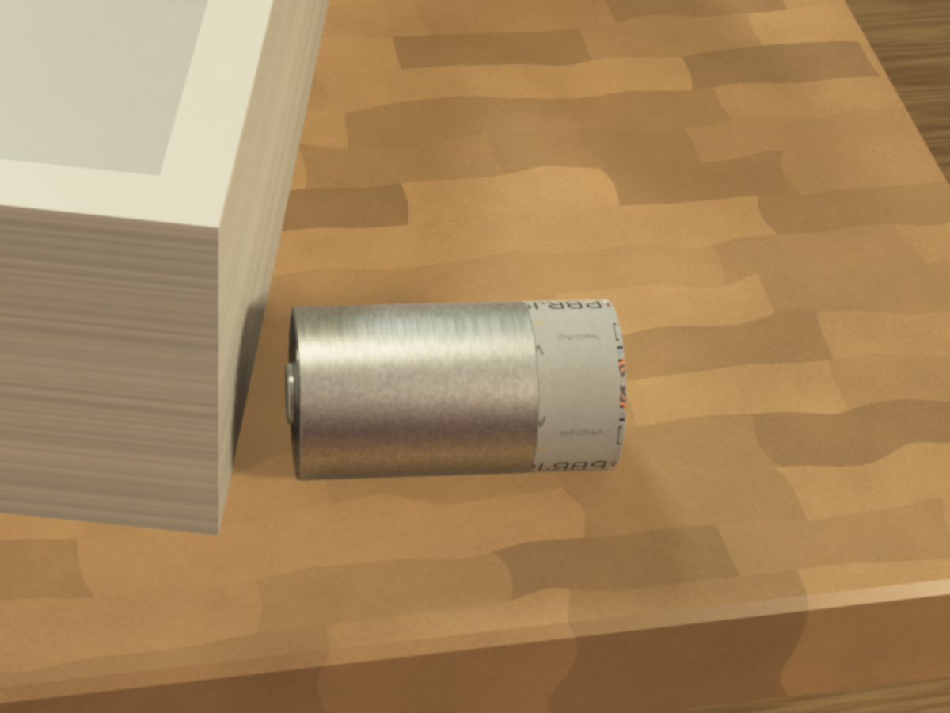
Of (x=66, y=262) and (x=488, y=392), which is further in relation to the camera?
(x=488, y=392)

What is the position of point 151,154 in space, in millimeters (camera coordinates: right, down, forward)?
(-71, -44, 493)

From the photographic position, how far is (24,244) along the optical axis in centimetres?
37.1

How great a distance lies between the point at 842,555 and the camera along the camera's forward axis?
0.425 meters

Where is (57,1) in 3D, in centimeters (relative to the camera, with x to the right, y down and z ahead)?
(-10.0, -8.5, 53.2)

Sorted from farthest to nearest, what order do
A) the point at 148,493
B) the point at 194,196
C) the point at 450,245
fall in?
the point at 450,245 > the point at 148,493 > the point at 194,196

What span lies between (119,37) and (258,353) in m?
0.109

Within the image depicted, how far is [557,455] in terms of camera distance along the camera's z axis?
0.419 m

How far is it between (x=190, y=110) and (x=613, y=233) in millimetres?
131

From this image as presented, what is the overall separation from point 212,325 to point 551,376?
0.222 ft

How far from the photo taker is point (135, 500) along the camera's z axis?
1.351 ft

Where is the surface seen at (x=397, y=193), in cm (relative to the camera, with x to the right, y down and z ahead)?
(-1.7, -3.6, 49.4)

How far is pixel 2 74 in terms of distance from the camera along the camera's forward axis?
0.510 metres

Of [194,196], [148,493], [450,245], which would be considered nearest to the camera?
[194,196]

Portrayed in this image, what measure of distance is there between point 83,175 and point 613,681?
5.42 inches

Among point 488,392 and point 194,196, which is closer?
point 194,196

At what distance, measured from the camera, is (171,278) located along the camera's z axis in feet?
1.226

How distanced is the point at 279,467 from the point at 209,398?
42 millimetres

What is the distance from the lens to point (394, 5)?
0.547 meters

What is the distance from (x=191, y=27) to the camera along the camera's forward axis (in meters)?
0.529

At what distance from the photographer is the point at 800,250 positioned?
19.32 inches

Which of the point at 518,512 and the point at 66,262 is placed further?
the point at 518,512

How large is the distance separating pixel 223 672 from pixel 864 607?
4.76 inches
